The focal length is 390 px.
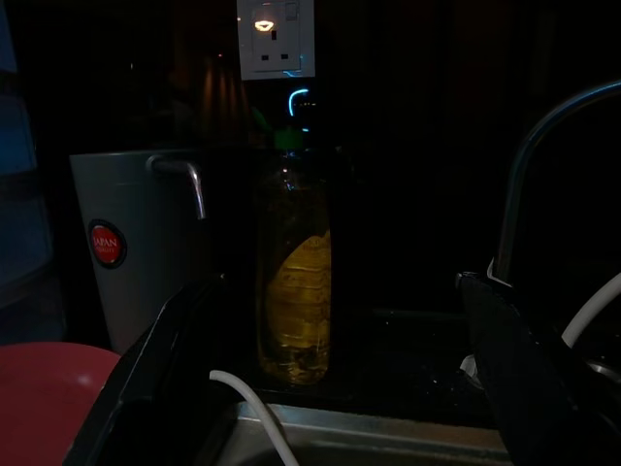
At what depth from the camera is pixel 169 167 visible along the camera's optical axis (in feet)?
1.026

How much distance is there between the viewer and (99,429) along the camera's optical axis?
0.196ft

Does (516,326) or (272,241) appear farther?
(272,241)

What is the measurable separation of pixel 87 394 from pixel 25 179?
0.764ft

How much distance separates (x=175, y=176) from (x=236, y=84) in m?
0.143

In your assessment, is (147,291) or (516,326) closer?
(516,326)

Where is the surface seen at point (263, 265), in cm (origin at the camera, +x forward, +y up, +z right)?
(41.8, -4.7, -5.3)

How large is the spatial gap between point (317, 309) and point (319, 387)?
0.085 metres

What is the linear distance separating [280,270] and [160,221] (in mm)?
131

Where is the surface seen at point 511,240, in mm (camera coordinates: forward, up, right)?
(353, -18, 181)

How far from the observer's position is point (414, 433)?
1.215ft

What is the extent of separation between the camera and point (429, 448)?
0.362 m

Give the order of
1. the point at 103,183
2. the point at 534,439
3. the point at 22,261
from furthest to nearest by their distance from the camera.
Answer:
1. the point at 22,261
2. the point at 103,183
3. the point at 534,439

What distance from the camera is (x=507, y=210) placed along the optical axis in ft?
1.148

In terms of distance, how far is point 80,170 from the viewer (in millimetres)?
356

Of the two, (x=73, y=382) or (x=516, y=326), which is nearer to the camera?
(x=516, y=326)

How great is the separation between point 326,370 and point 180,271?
19.0 cm

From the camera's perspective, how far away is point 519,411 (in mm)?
74

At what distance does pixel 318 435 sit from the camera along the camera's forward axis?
0.378 m

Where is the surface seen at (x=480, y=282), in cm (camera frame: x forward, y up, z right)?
(9.4, -1.5, 4.1)

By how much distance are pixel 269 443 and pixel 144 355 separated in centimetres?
35.4

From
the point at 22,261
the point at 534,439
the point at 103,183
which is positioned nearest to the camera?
the point at 534,439

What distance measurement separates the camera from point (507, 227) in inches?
13.88
